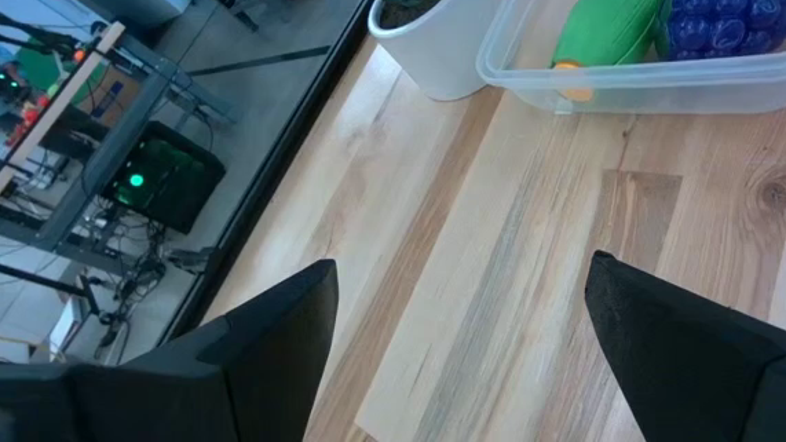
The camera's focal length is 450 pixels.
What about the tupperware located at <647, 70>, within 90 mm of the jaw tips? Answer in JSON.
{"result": false}
